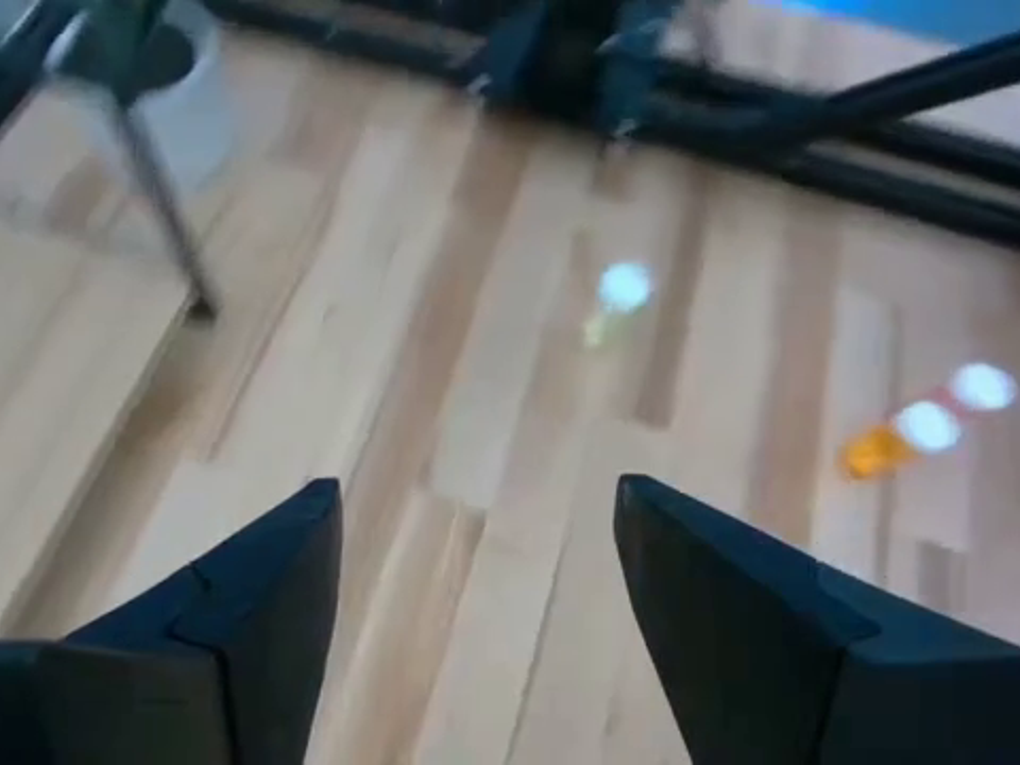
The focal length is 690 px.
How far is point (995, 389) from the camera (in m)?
0.359
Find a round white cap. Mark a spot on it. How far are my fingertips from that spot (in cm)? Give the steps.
Where the fingertips would meet: pixel (478, 509), depth ≈ 11.0 cm
Round white cap: pixel (925, 423), depth ≈ 34.9 cm
Forward = object depth − fingertip depth = 34.9 − 11.0 = 23.9 cm
Right of the fingertips ≈ 25.2 cm
Down from the fingertips ≈ -0.1 cm
Total distance = √(forward² + right² + down²) = √(23.9² + 25.2² + (-0.1)²) = 34.7 cm
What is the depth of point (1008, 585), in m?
0.381
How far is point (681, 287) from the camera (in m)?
0.453
